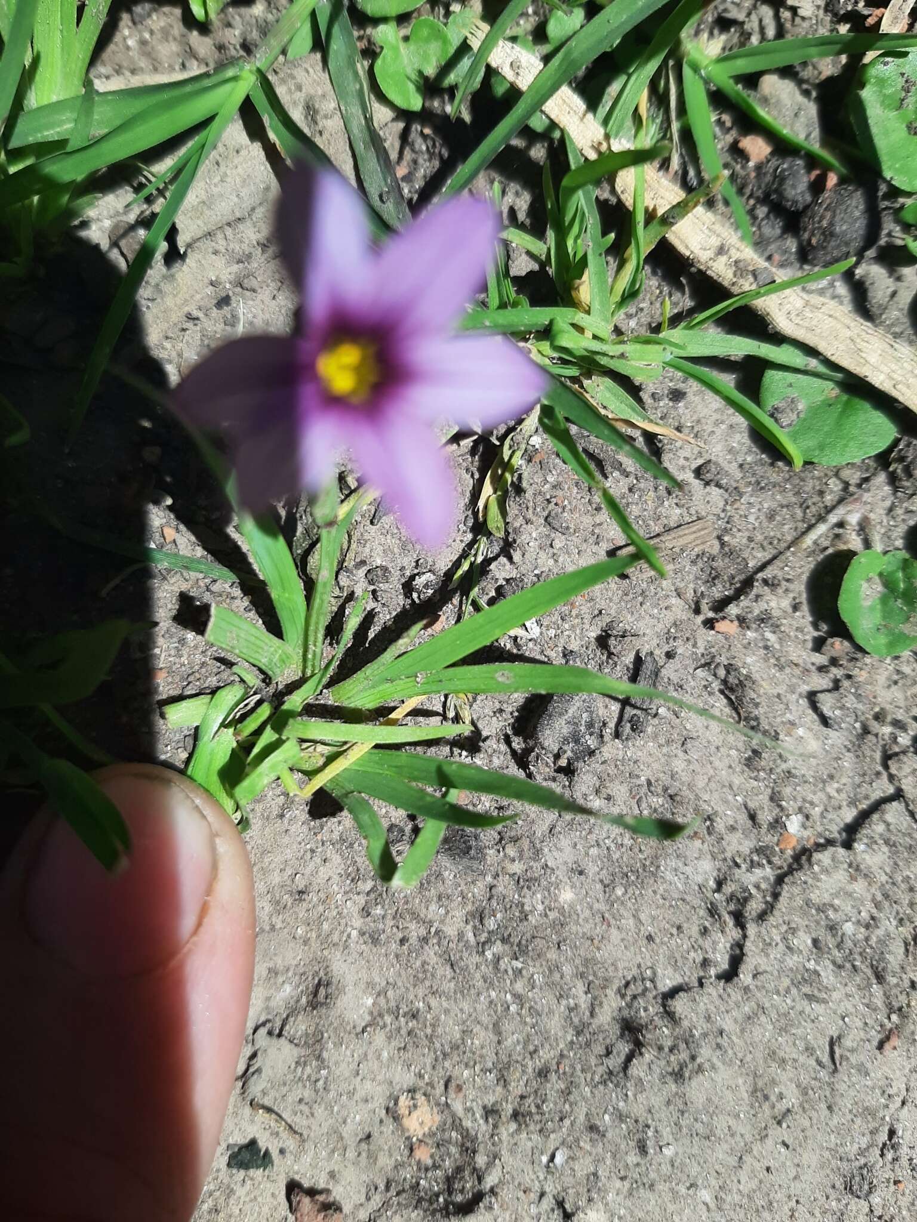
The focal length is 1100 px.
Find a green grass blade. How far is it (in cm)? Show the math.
Pixel: (150, 243)
Edges: (70, 445), (242, 74)
Apparent size = √((242 - 70)² + (445 - 74)²) = 409 px
Actual size ≈ 3.3 cm
Distance = focal length × actual size / apparent size = 1100 × 3.3 / 409 = 8.9 cm
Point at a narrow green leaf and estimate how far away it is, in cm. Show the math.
Pixel: (504, 788)
Edges: (362, 756), (682, 832)
Apparent size = √((682 - 362)² + (832 - 756)²) = 329 px
Actual size ≈ 2.5 cm
Distance = focal length × actual size / apparent size = 1100 × 2.5 / 329 = 8.4 cm
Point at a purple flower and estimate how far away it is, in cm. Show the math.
Pixel: (366, 357)
Edges: (256, 511), (461, 199)
Apparent size = √((461 - 256)² + (511 - 199)²) = 373 px
Actual size ≈ 2.5 cm
Distance = focal length × actual size / apparent size = 1100 × 2.5 / 373 = 7.4 cm
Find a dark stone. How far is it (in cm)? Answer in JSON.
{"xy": [837, 225], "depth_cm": 11.2}
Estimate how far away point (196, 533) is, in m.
0.105
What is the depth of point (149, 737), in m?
0.101
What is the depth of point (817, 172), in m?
0.112
